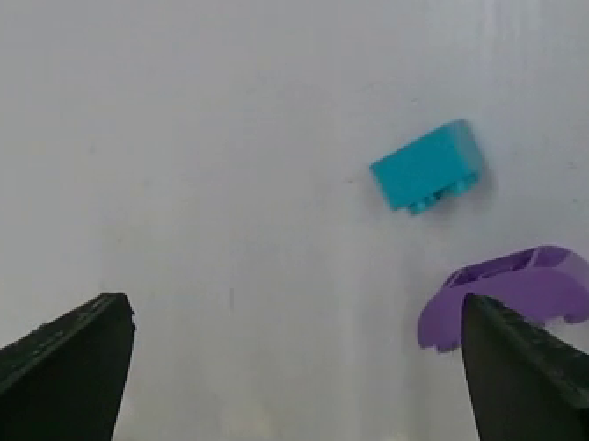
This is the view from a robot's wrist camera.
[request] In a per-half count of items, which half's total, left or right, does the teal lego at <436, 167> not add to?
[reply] left
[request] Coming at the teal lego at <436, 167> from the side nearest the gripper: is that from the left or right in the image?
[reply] left
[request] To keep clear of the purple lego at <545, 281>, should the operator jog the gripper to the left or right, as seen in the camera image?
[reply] left
